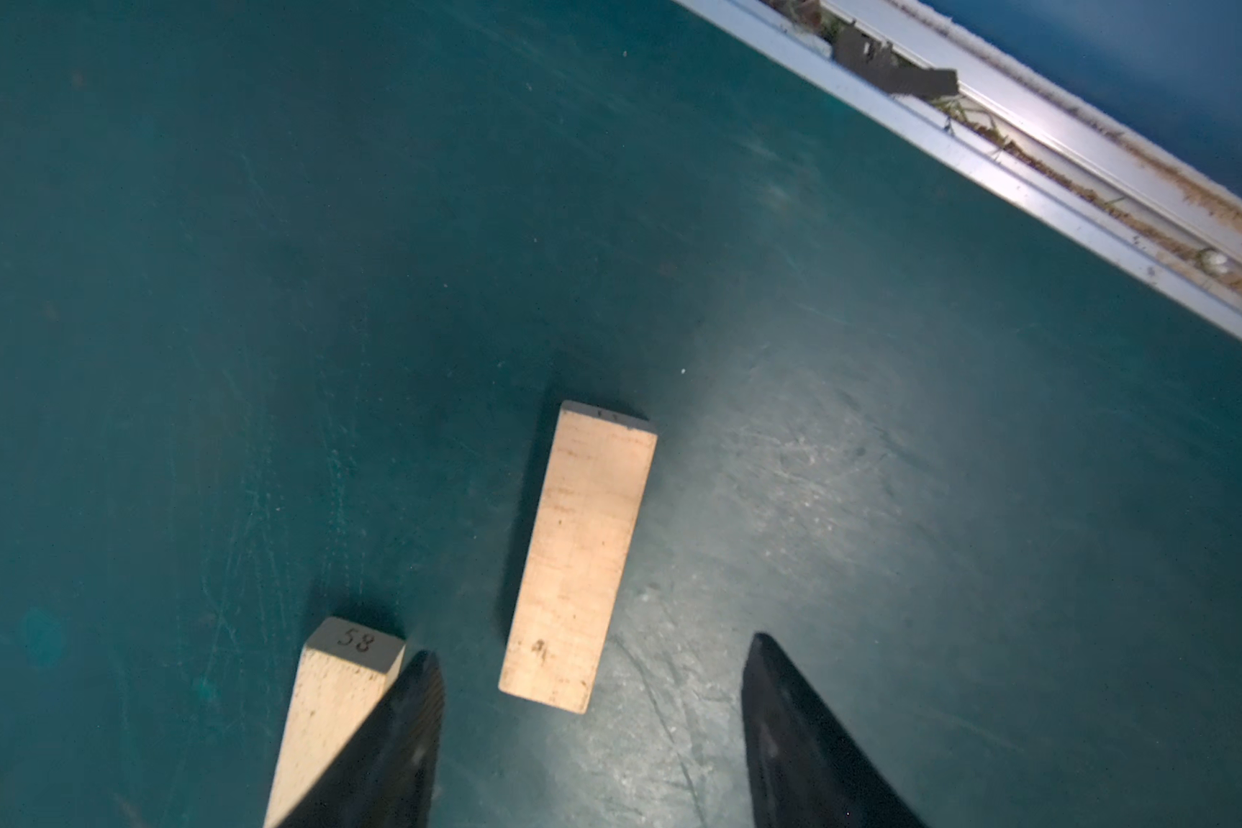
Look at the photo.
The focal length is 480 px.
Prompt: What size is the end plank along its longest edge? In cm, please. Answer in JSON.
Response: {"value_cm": 7.6}

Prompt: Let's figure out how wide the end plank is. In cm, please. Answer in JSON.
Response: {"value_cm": 2.5}

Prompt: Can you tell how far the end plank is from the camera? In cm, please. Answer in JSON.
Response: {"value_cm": 12.3}

